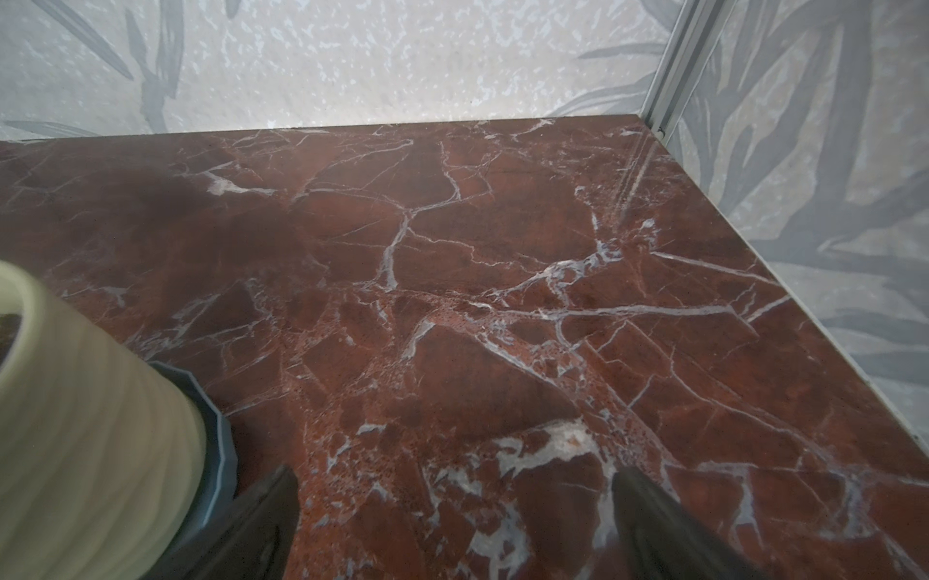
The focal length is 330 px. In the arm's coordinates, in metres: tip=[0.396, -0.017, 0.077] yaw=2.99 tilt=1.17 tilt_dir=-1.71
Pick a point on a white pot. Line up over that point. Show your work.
White pot: pixel (101, 429)
Where the gripper would land: (458, 518)
Offset right in the image ≈ -0.112 m
Offset up in the image ≈ 0.011 m
Image right, in the arm's axes = (cos(yaw), sin(yaw)) = (cos(2.99), sin(2.99)) = (-0.989, 0.151)
Image up, in the arm's axes = (-sin(yaw), cos(yaw)) = (-0.151, -0.989)
Move = offset right * image right + offset up * image up = -0.112 * (-0.989, 0.151) + 0.011 * (-0.151, -0.989) = (0.109, -0.028) m
Target = tip + move = (0.396, -0.017) + (0.109, -0.028) = (0.505, -0.045) m
Distance to move = sqrt(0.109^2 + (-0.028)^2) = 0.113 m
Lined up already (within 0.02 m)? 0.113 >= 0.02, so no
